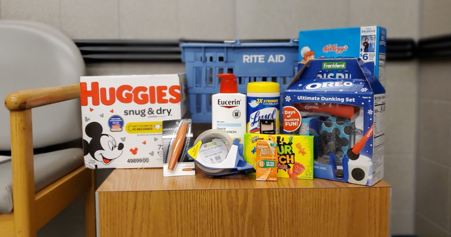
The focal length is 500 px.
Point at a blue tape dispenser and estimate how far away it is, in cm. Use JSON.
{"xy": [218, 154], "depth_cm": 118.6}
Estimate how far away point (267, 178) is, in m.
1.142
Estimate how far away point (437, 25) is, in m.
1.629
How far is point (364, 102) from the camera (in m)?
1.096
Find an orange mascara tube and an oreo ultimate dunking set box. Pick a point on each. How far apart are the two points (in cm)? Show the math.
Orange mascara tube: at (177, 146), depth ≈ 120.1 cm
Oreo ultimate dunking set box: at (339, 117), depth ≈ 115.1 cm
Gap across the image ≈ 38.0 cm
Depth gap = 120.1 - 115.1 = 5.0 cm
Distance = √(gap across the image² + depth gap²) = √(38.0² + 5.0²) = 38.3 cm
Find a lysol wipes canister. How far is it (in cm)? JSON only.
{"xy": [262, 104], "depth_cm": 121.6}
